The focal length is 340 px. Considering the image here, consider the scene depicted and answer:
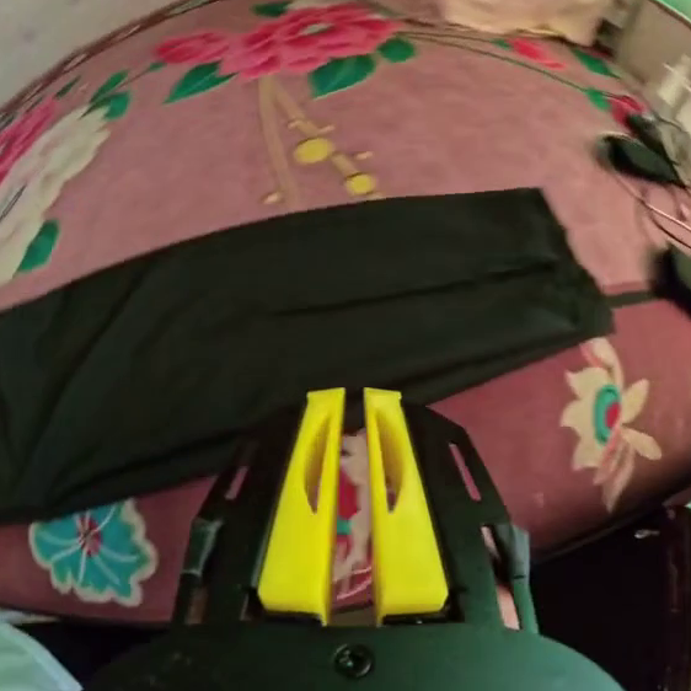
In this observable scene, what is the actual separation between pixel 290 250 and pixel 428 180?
229 millimetres

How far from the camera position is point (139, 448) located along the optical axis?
1.131 feet

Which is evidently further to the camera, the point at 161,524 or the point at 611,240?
the point at 611,240

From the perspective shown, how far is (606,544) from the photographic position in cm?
31.5

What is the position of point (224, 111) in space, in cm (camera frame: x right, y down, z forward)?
(-24.3, -48.5, 60.4)

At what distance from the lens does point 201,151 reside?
550 mm

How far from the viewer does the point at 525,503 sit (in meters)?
0.316

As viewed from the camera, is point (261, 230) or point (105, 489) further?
point (261, 230)

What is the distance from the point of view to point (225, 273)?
0.411m

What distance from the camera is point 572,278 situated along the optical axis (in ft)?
1.308

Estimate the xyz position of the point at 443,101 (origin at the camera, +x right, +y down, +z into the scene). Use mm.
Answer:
(178, -466, 556)

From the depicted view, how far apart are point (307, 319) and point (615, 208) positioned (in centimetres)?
52.5

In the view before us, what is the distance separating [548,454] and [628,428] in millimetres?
128

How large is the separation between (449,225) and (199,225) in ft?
1.143

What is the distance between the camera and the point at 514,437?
0.340m

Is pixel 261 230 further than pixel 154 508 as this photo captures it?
Yes

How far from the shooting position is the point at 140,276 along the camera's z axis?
0.424 metres

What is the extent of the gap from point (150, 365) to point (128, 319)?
0.263 feet

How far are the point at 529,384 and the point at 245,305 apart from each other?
34.0 cm

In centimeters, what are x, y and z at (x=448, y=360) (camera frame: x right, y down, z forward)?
(11.1, 1.5, 36.5)

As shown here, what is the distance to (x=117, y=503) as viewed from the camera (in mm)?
334
